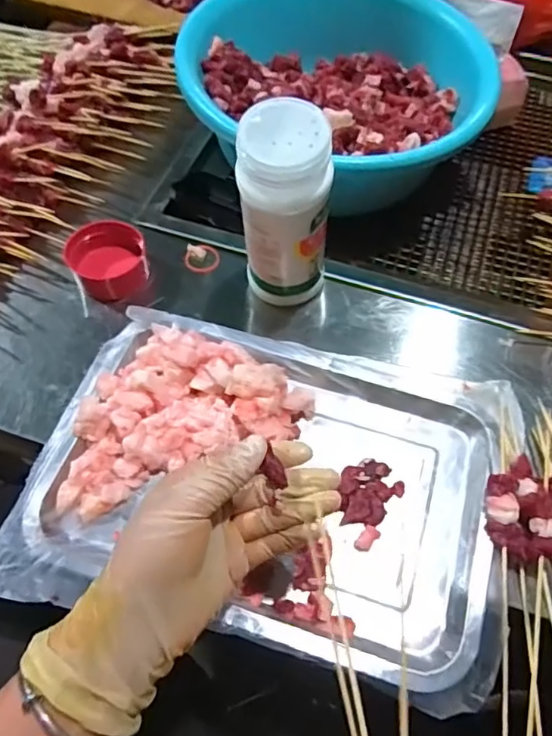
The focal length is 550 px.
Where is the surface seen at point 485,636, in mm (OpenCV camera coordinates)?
(131, 168, 330)

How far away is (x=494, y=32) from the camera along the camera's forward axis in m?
0.559

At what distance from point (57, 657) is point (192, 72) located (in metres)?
0.484

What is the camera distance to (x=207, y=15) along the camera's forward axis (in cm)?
52.6

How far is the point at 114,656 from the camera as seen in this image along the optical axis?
24.5 cm

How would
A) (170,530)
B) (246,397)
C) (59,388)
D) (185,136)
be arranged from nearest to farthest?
(170,530) → (246,397) → (59,388) → (185,136)

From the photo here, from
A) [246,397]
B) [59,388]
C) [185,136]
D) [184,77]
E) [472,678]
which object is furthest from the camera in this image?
[185,136]

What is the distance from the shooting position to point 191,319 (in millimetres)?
453

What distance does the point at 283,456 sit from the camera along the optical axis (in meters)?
0.304

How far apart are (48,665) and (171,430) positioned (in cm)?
17.7

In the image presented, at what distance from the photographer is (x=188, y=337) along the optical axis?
1.409ft

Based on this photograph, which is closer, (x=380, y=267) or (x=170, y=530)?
(x=170, y=530)

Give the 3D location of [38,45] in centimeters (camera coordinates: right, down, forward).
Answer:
(-26.3, -35.7, 63.0)

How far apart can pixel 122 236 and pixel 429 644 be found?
399 mm

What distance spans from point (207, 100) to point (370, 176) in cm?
16.7

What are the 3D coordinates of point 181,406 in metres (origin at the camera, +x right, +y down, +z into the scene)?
(-0.070, 0.029, 0.405)

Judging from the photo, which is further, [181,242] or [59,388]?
[181,242]

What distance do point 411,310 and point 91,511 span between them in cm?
30.0

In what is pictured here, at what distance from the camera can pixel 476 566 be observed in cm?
34.9

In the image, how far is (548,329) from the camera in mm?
461

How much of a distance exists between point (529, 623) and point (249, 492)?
0.676 feet

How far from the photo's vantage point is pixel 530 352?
0.455 metres

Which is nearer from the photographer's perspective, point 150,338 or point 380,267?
point 150,338
